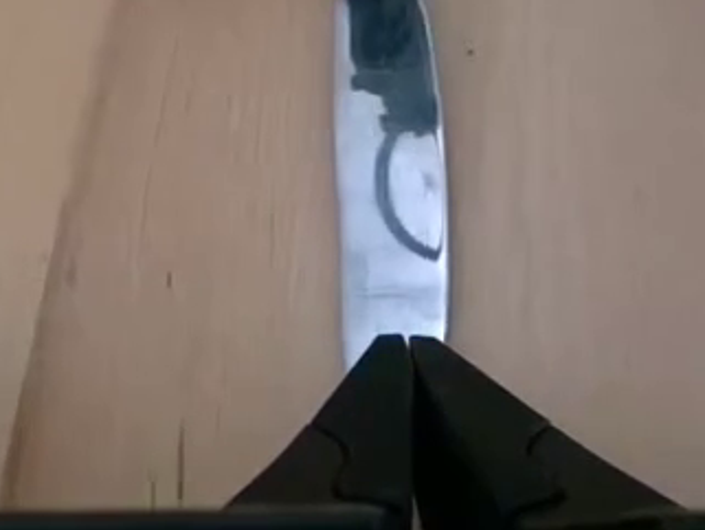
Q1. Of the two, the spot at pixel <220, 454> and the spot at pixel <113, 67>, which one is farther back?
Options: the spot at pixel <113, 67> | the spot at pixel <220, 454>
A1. the spot at pixel <113, 67>

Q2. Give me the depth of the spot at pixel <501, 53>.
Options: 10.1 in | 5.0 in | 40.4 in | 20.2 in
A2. 5.0 in

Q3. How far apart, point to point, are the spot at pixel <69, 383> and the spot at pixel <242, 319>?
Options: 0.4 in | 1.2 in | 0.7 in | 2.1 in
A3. 1.2 in

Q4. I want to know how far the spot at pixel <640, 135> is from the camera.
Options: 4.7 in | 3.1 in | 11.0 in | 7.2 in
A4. 4.7 in

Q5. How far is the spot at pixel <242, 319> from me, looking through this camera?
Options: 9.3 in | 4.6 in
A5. 4.6 in

